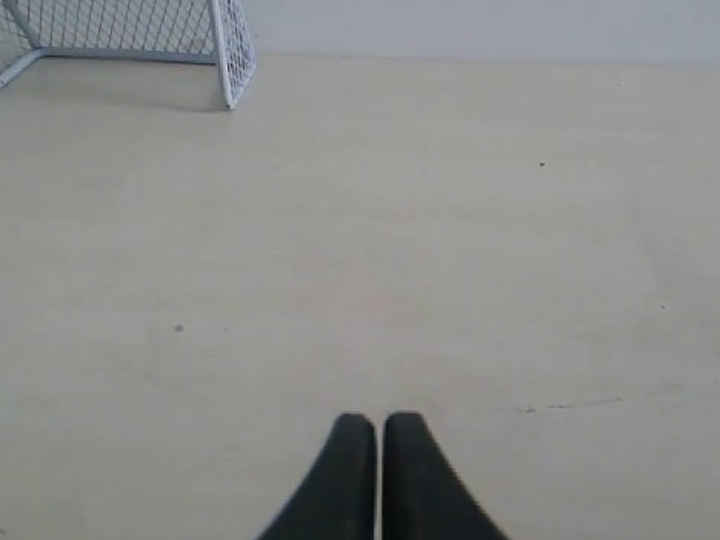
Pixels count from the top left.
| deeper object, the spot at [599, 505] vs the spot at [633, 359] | the spot at [633, 359] |
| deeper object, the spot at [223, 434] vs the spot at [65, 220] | the spot at [65, 220] |
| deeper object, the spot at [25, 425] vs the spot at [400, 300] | the spot at [400, 300] |
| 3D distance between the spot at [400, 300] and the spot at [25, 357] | 0.188 m |
